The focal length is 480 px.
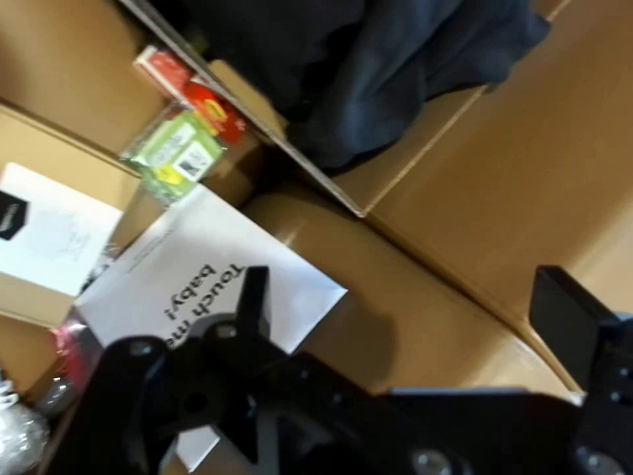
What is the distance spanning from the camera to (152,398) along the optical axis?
0.317 ft

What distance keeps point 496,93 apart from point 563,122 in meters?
0.081

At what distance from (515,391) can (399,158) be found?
1.541 feet

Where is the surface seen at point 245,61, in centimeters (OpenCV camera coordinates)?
(-6.9, -17.1, 46.7)

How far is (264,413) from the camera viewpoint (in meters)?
0.095

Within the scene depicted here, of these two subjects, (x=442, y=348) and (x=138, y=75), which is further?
(x=138, y=75)

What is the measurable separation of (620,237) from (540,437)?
43.8cm

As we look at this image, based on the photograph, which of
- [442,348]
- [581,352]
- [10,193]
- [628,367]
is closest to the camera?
[628,367]

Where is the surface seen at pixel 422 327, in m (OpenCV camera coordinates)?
(0.103, 0.088, 0.471)

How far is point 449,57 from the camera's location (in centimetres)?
49.7

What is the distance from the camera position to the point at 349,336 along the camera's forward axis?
1.631 ft

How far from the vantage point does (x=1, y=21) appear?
537mm

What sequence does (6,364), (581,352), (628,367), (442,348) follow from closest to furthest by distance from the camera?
(628,367)
(581,352)
(442,348)
(6,364)

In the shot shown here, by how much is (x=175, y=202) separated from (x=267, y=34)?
31.9cm

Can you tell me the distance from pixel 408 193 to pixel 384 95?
112mm

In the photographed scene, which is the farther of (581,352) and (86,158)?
(86,158)

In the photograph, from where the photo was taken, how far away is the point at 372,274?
52.4cm

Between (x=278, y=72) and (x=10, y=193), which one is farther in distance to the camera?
(x=10, y=193)

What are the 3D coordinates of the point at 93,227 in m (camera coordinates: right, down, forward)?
(-0.287, -0.012, 0.622)

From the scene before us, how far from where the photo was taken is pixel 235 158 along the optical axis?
0.719 meters

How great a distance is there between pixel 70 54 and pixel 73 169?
13.7cm

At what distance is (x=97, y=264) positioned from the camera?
0.659 metres

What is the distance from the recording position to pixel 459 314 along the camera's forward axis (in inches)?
18.32
